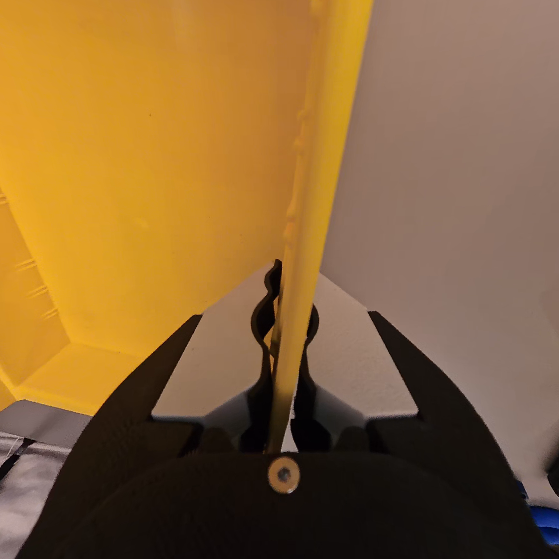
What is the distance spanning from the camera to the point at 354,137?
4.97 inches

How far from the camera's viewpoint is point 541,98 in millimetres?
106

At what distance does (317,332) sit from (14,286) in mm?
220

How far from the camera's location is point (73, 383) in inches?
8.43

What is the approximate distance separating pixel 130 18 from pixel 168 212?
3.28 inches

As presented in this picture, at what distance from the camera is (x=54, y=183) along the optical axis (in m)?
0.169

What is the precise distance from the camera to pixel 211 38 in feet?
0.383

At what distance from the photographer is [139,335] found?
226mm

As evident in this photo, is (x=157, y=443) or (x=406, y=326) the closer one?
(x=157, y=443)

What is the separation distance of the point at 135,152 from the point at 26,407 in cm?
39.1

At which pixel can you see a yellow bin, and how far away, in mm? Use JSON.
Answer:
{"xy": [329, 137], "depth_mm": 53}

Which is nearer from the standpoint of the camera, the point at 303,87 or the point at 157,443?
the point at 157,443

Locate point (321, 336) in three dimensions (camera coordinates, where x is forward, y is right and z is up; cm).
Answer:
(8.6, 1.4, -1.8)

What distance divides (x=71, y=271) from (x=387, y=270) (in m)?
0.219

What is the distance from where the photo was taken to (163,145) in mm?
144

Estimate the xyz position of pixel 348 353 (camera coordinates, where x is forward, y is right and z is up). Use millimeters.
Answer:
(79, 21, -22)

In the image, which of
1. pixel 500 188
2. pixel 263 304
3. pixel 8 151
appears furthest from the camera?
pixel 8 151

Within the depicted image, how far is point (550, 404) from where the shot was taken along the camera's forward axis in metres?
0.185
